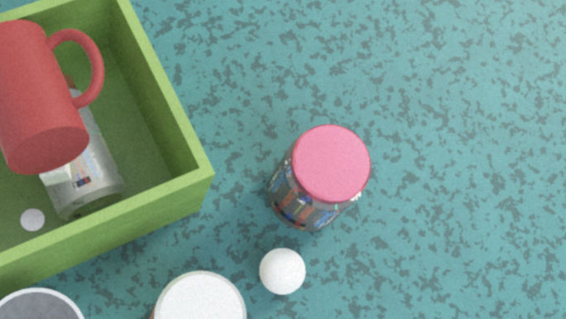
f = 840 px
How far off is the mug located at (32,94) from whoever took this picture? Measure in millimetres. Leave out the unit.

656

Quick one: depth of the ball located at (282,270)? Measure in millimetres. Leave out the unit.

766

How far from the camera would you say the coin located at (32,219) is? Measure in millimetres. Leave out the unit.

770

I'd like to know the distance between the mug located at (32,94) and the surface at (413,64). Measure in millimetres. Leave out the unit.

427

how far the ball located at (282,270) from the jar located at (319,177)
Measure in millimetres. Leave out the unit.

97

